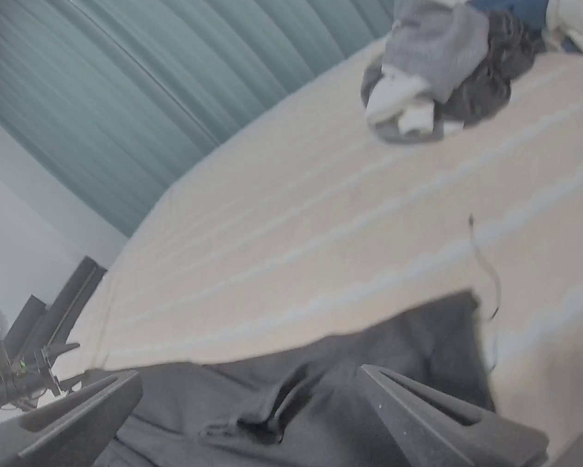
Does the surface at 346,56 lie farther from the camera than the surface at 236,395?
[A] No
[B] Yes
[B] Yes
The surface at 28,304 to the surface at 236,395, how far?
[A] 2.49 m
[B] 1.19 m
[A] 2.49 m
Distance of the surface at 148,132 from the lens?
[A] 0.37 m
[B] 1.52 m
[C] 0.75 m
[B] 1.52 m
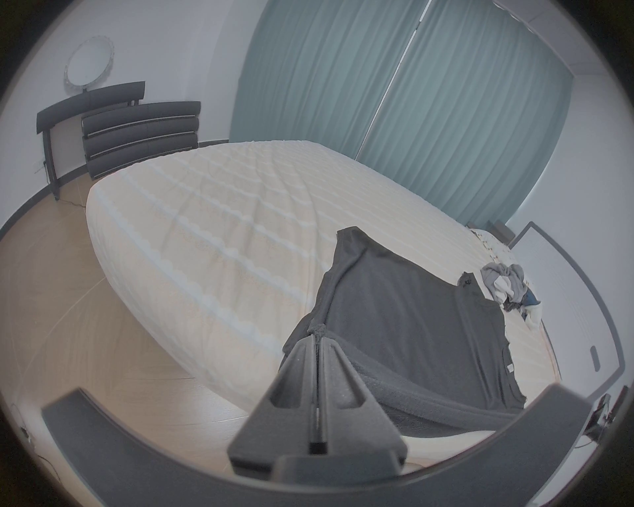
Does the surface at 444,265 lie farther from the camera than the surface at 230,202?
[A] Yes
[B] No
[A] Yes
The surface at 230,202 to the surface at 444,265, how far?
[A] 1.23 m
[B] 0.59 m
[B] 0.59 m
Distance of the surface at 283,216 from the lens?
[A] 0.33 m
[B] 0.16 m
[A] 0.33 m
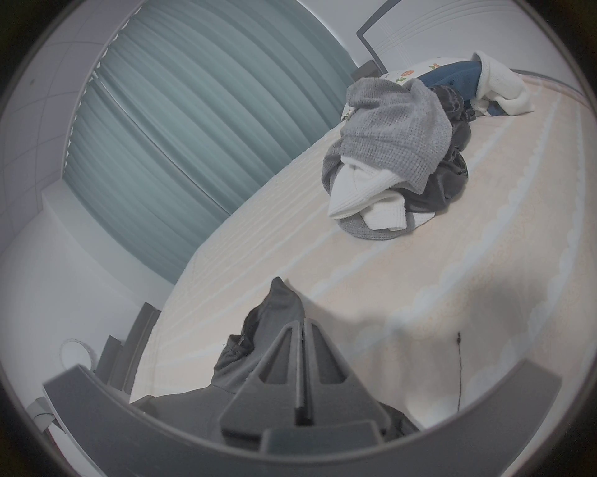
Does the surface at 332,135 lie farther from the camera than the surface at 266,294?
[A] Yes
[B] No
[A] Yes
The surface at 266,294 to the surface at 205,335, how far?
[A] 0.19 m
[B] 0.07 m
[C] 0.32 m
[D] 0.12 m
[A] 0.19 m
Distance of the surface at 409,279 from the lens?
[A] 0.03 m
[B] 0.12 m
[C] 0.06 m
[B] 0.12 m
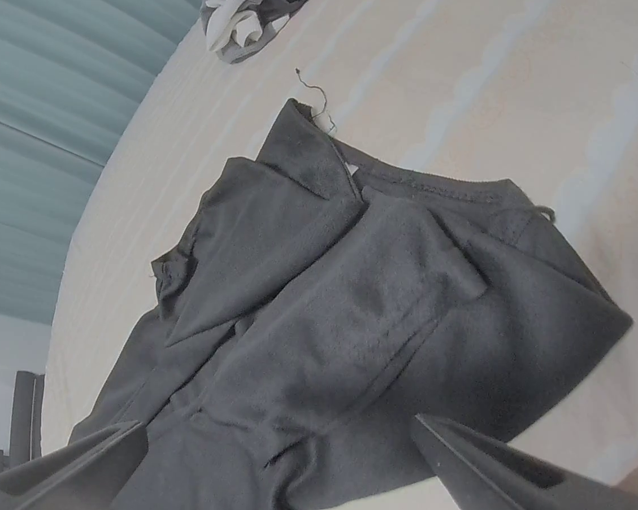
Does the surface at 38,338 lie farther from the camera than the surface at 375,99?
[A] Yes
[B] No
[A] Yes
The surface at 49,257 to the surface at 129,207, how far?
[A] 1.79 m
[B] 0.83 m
[A] 1.79 m
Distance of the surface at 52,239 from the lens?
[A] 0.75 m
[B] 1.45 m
[B] 1.45 m
